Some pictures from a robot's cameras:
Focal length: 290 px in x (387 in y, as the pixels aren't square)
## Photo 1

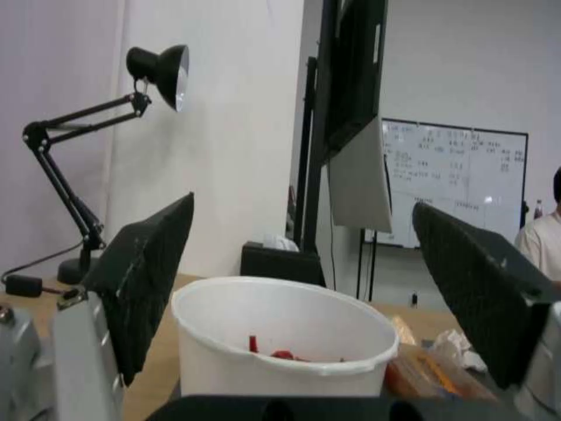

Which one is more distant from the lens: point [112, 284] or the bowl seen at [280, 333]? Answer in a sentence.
The bowl seen at [280, 333] is deeper.

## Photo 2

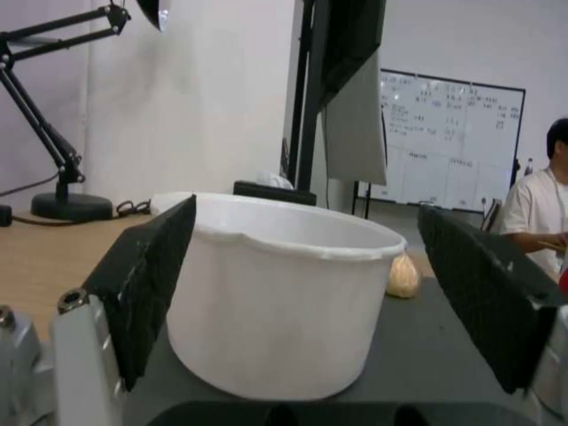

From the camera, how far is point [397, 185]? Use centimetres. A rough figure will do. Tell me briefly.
287 centimetres or so.

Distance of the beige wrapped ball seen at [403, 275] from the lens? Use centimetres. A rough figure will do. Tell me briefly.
Maybe 43 centimetres.

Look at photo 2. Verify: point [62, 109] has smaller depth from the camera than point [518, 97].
yes

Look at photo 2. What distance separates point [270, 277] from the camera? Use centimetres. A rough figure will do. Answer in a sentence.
It's 19 centimetres away.

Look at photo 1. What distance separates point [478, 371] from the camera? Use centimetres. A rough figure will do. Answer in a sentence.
The camera is 47 centimetres from point [478, 371].

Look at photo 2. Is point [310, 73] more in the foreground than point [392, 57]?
yes

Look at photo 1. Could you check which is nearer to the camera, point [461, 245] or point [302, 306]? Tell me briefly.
Going with point [461, 245].

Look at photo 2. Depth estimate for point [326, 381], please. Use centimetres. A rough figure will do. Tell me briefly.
Looks like 21 centimetres.

